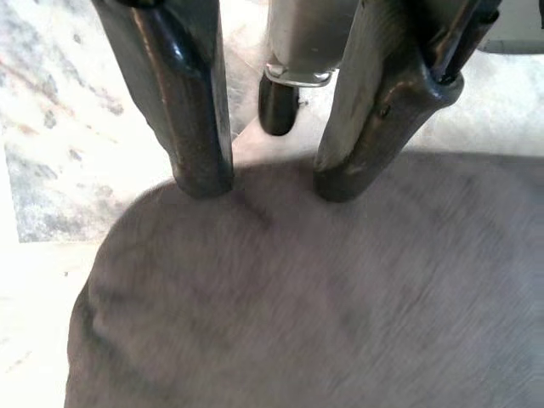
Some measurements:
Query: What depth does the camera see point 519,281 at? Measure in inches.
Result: 4.1 inches
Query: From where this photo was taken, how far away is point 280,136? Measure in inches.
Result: 24.5 inches
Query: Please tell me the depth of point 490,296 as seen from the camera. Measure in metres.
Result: 0.104 metres
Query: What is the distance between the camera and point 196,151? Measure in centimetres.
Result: 7.5 centimetres
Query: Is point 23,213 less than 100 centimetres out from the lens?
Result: yes
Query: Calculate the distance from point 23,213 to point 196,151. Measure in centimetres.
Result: 69.2 centimetres
